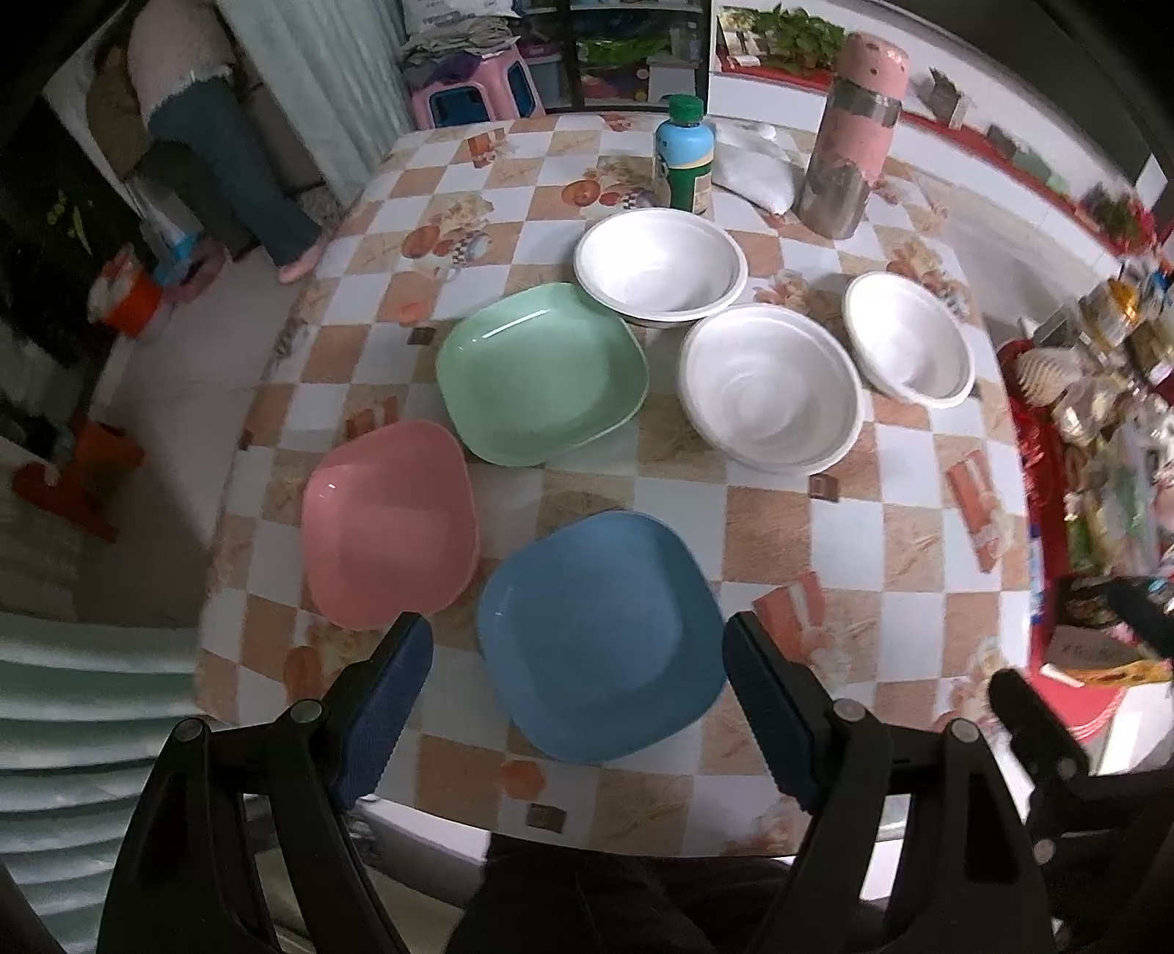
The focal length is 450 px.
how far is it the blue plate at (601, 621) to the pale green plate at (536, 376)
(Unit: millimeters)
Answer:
Around 198 mm
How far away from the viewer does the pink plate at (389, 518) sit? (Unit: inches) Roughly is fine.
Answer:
Around 13 in
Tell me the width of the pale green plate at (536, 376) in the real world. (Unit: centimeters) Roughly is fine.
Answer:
Around 16 cm
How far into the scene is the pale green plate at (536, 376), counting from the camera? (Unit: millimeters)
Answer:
Around 356 mm
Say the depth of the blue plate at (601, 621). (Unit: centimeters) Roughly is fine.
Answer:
Around 29 cm
